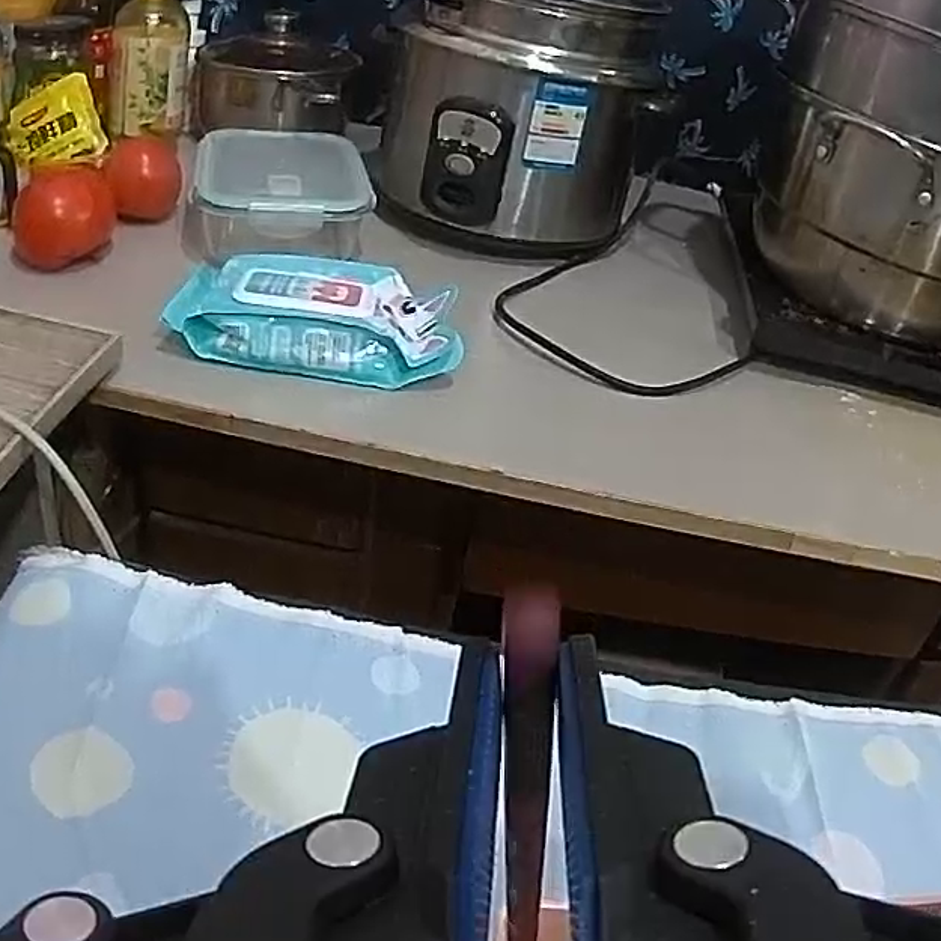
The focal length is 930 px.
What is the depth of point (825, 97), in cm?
69.3
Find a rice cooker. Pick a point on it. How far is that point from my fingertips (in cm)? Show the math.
Where the fingertips would meet: pixel (526, 662), depth ≈ 13.1 cm
Rice cooker: pixel (529, 59), depth ≈ 72.6 cm
Forward = object depth − fingertip depth = 72.6 − 13.1 = 59.5 cm
Right of the fingertips ≈ 0.1 cm
Down from the fingertips ≈ -33.4 cm
Total distance = √(forward² + right² + down²) = √(59.5² + 0.1² + (-33.4)²) = 68.2 cm
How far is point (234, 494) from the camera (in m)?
0.732
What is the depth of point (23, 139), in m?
0.771
